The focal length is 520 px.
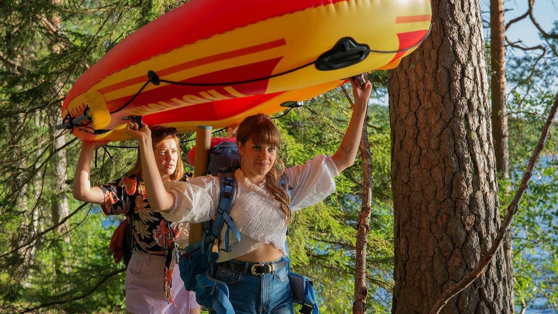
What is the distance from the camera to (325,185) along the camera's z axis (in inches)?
79.7

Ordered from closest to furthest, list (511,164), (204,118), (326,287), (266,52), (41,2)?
(266,52), (204,118), (41,2), (326,287), (511,164)

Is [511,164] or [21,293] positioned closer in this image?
[21,293]

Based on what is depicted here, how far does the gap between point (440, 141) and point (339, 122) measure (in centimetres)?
396

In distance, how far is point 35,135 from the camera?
19.6 ft

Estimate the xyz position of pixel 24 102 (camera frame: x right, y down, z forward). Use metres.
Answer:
(-2.43, -0.52, 4.96)

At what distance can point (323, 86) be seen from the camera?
2053 millimetres

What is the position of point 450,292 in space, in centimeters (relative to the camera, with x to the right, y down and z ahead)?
(69, 55, 211)

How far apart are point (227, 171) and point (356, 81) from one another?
60 centimetres

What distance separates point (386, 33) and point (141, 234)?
4.96 feet

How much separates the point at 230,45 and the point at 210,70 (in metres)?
0.11

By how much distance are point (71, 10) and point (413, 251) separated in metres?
4.04

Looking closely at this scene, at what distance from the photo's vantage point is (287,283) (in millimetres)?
1973

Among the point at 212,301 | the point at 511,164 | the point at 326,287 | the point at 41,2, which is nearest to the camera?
the point at 212,301

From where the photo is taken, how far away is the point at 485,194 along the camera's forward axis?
250 cm

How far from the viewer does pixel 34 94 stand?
193 inches

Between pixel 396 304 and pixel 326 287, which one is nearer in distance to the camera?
pixel 396 304

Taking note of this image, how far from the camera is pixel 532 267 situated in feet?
29.7

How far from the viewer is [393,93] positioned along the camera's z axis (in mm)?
2705

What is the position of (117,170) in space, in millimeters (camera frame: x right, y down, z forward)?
(-1657, 141, 5320)

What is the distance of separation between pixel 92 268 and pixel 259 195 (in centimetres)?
429

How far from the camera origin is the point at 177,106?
178 cm

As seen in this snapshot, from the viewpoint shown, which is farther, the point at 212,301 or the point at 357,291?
the point at 357,291
